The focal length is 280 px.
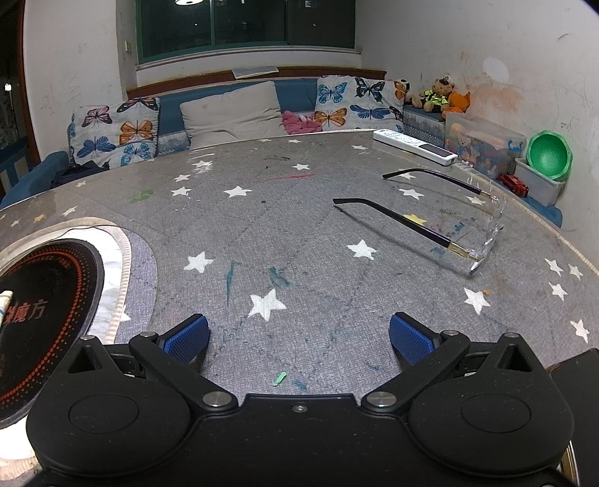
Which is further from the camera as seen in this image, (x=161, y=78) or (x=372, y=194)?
(x=161, y=78)

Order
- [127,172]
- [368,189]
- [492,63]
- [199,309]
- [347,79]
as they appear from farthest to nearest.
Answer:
[347,79] > [492,63] > [127,172] > [368,189] > [199,309]

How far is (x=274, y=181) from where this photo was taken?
1.031 ft

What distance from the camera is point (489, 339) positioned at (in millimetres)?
138

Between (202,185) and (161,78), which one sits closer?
(202,185)

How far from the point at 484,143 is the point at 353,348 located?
142.6 centimetres

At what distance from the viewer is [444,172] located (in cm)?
35.2

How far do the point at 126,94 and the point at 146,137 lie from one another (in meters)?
0.516

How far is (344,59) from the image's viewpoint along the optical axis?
2171 millimetres

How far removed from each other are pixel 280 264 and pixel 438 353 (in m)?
0.139

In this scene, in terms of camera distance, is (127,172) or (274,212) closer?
(274,212)

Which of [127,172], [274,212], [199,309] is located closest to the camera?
[199,309]

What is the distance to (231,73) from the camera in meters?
1.627

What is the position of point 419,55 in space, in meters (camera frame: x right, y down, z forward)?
(0.862, -1.422, 1.541)

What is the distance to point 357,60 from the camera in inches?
87.09

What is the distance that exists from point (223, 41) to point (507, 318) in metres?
2.678

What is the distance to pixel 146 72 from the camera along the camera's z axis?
5.401 feet

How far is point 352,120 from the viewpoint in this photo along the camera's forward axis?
63.06 inches

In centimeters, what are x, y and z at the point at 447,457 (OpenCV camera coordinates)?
(2.6, 3.7, 3.5)

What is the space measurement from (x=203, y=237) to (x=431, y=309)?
0.183m

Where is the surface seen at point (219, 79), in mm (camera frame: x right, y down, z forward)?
(-559, -1175, 1610)

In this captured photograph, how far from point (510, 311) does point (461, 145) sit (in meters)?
1.430

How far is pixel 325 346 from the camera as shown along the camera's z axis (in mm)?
144
